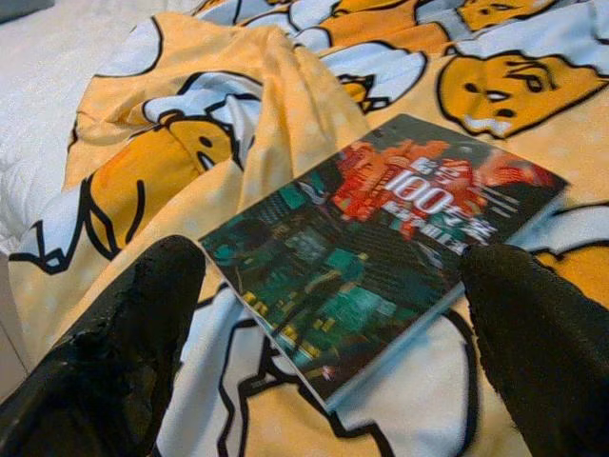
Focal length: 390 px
Measured from the camera, the surface at <147, 299> is 7 cm away.
The Euclidean distance from the surface at <468, 137> to the surface at <147, 299> measures 27 cm.
The picture puts the surface at <575, 70> at a depth of 33 cm.
Looking through the camera, the surface at <403, 149> is about 29 cm away.
The surface at <371, 54> lies at roughly 43 cm from the camera.
The surface at <429, 246> appears at a camera distance of 23 cm.
The surface at <468, 137> sits 28 cm from the camera.
The picture puts the surface at <573, 14> at a depth of 39 cm.
